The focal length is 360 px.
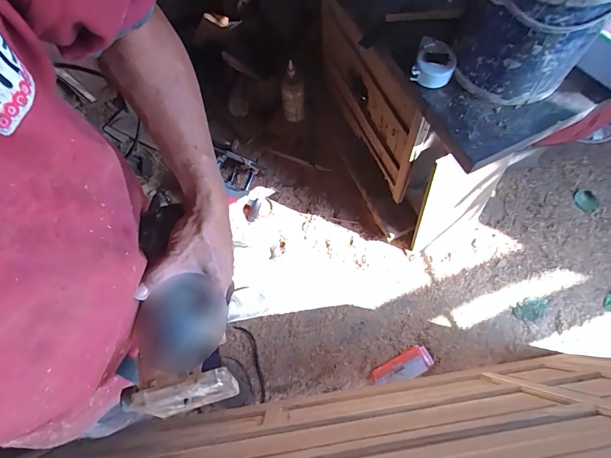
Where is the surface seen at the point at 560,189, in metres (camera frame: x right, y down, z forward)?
(0.960, -0.149, 1.375)

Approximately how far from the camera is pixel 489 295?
4.291ft

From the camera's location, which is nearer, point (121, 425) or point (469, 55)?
point (469, 55)

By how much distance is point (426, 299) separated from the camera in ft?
4.27

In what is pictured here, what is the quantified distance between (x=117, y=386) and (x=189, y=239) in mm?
245

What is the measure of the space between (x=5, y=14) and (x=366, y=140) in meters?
1.20

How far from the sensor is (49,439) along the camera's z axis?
0.46 m

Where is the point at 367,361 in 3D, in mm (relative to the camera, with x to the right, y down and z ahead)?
(210, 450, 1233)

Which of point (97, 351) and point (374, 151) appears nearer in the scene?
point (97, 351)

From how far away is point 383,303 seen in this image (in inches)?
51.76

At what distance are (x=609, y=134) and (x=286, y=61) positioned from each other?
128.9 cm

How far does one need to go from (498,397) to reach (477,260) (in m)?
0.59

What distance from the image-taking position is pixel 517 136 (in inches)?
20.26

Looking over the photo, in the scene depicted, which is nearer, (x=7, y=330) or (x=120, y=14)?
(x=7, y=330)

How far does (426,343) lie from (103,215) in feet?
3.83

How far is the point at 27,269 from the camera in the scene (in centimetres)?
24.0

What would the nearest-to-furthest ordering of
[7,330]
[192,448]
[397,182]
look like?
[7,330]
[192,448]
[397,182]

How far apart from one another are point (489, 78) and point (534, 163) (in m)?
1.00

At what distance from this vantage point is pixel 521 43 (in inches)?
17.53

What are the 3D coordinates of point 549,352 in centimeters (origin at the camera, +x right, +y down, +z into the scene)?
(81.6, 41.4, 122.0)

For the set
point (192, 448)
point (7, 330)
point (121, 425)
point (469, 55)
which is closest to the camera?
point (7, 330)

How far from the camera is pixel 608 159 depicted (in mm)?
1402

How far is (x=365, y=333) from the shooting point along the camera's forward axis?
127.1 centimetres
